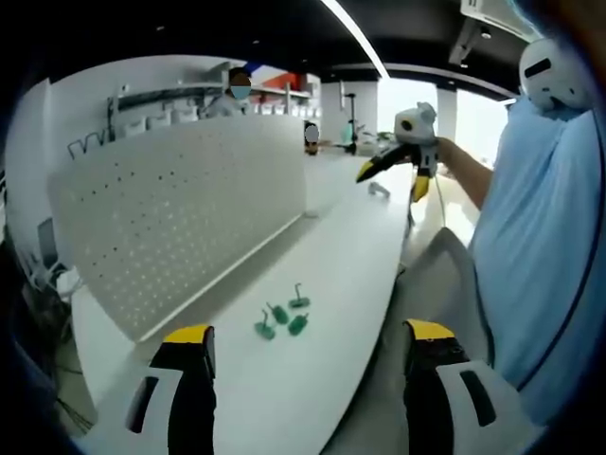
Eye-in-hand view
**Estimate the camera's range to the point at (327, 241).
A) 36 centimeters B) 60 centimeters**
B

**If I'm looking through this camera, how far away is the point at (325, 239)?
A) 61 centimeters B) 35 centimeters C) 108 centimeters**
A

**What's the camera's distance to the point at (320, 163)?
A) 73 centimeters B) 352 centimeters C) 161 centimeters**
C

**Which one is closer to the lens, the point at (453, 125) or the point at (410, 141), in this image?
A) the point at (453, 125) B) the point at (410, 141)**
B

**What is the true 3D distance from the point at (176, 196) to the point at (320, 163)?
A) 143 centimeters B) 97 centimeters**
A

